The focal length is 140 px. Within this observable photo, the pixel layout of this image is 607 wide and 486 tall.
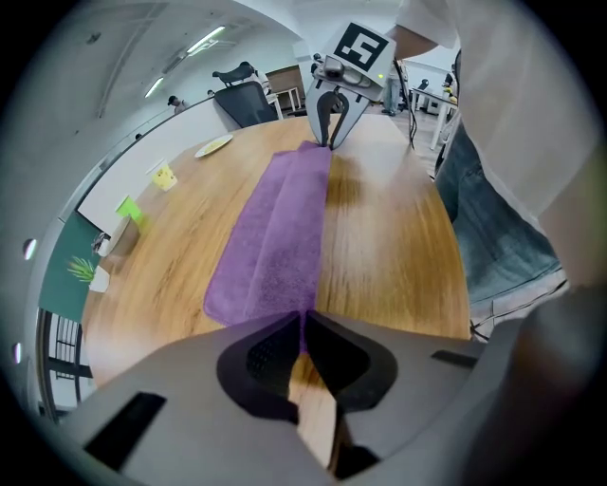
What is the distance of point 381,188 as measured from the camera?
0.170 m

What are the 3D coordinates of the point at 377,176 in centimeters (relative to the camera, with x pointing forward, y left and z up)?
(18.3, -11.1, 9.7)

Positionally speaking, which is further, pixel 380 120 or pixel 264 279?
pixel 380 120

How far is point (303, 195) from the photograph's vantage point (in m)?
0.182

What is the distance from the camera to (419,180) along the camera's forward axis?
0.167 metres

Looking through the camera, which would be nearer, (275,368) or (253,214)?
(275,368)

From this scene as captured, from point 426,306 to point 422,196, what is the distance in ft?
0.464

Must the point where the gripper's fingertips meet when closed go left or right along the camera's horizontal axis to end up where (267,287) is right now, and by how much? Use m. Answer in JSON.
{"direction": "left", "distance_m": 0.041}

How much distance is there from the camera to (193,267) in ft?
0.515

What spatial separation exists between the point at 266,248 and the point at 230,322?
8.7 centimetres

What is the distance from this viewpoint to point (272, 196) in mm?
193

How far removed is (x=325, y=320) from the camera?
8.8 cm

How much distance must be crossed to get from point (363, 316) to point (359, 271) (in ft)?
0.126

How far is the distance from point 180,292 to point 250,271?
10.4 cm

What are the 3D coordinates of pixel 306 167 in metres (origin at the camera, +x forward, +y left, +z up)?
(0.214, -0.007, 0.121)

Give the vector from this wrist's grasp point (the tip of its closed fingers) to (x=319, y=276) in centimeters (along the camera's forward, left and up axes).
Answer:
(1.6, -0.7, 2.2)

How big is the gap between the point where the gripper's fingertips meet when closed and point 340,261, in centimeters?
4.9

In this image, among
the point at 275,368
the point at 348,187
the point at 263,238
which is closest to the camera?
the point at 275,368

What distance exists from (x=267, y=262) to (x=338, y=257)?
0.071m

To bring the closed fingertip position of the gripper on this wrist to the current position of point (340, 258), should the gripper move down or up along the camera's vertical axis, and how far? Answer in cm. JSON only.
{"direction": "up", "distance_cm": 3.8}

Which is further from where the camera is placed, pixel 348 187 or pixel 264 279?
pixel 348 187

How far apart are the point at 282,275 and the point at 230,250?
7.4 centimetres

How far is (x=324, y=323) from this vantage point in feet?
0.274

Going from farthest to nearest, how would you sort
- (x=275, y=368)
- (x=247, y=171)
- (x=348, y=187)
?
1. (x=247, y=171)
2. (x=348, y=187)
3. (x=275, y=368)

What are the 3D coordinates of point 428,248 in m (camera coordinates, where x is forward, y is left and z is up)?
(0.118, -0.129, -0.006)

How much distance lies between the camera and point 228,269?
0.479ft

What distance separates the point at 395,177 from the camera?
0.177 m
